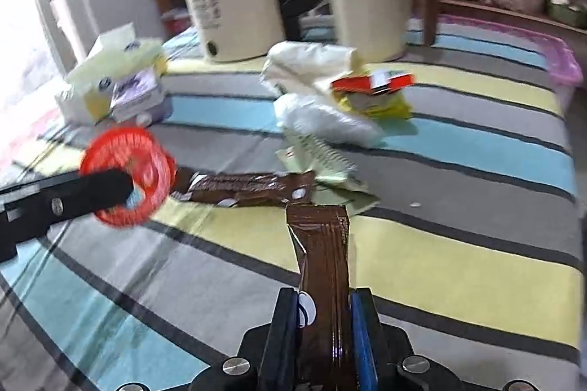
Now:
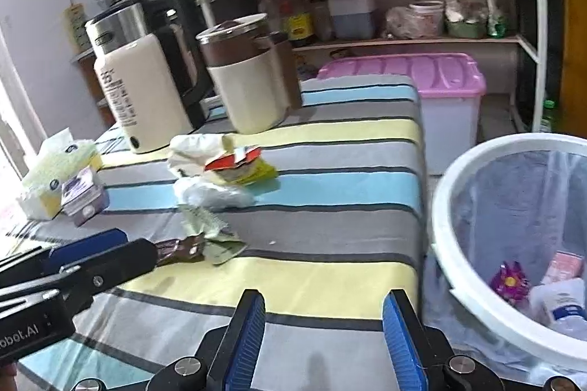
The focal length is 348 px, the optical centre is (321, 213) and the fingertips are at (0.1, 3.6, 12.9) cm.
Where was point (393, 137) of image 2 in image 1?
[541, 107]
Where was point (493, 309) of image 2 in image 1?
out of view
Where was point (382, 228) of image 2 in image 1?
[551, 217]
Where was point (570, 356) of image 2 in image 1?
out of view
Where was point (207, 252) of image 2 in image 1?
[318, 199]
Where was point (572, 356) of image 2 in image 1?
out of view
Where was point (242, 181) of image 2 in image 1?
[371, 113]
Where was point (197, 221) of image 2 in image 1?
[305, 154]
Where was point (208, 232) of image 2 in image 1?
[323, 173]
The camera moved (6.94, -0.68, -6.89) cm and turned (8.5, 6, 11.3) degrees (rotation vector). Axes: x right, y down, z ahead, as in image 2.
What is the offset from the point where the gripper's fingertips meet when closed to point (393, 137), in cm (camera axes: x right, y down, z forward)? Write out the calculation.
Same point in image 1: (541, 107)
Lens distortion: too large to triangulate
Depth by eye: about 34.5 cm
Right of the camera: about 7.4 cm
Down from the camera: about -7.8 cm
From the fingertips = (right, down, depth) - fingertips = (7.4, -7.8, 34.5) - (0.1, 3.6, 12.9) = (7.3, -11.4, 21.6) cm
Is that point where the fingertips would close? no
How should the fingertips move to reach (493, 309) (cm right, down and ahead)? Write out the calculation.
Same point in image 1: out of view, so can't triangulate
Depth by eye: about 17.1 cm
Right of the camera: about 9.5 cm
Down from the camera: about 5.3 cm
From the fingertips = (right, down, depth) - fingertips = (9.5, 5.3, 17.1) - (0.1, 3.6, 12.9) = (9.4, 1.7, 4.2) cm
Is that point where the fingertips would close? no
